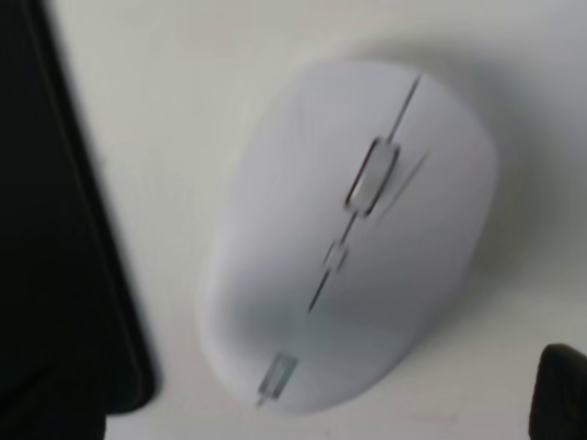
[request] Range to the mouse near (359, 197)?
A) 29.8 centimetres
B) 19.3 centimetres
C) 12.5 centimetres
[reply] C
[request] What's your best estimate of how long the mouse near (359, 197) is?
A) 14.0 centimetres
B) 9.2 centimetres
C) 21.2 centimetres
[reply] B
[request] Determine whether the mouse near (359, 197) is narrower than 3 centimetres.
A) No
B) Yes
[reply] A
